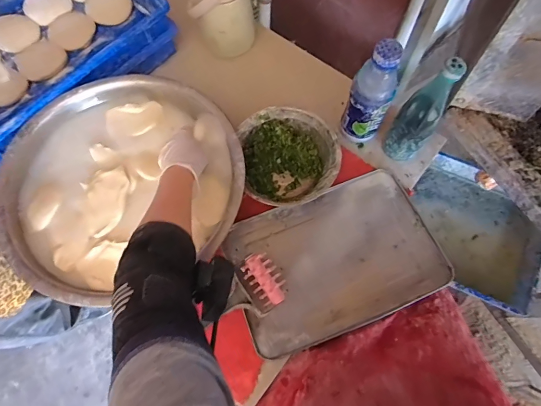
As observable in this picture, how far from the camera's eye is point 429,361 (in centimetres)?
54.8

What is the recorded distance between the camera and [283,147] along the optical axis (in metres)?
0.661

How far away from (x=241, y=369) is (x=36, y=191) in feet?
1.439

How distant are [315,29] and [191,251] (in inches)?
51.70

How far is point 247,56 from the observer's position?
0.754 metres

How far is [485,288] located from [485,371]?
1.279 feet

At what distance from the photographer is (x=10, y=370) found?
127.9 cm

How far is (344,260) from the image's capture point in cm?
62.1

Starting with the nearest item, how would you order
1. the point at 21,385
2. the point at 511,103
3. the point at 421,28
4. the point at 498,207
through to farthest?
the point at 511,103, the point at 498,207, the point at 421,28, the point at 21,385

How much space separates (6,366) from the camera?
4.181 ft

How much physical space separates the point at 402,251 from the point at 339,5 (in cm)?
106.3

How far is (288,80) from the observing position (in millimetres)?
755

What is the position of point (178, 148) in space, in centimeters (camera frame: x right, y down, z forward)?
(-14.2, -8.4, 55.2)

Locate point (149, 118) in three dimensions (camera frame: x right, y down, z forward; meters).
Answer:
(-0.213, -0.149, 0.627)

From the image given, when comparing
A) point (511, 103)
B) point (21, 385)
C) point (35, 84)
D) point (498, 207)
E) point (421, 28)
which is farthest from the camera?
point (21, 385)

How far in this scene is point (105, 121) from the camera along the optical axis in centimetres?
61.2

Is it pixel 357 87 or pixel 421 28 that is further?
pixel 421 28

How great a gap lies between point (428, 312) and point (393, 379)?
12.7 centimetres

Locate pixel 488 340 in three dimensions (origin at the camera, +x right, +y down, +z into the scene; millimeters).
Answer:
(800, 503, 1306)

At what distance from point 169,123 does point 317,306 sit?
1.328 feet

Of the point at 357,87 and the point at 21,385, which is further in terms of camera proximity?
the point at 21,385

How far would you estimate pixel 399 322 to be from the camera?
60.0cm

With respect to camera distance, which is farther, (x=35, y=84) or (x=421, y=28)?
(x=421, y=28)
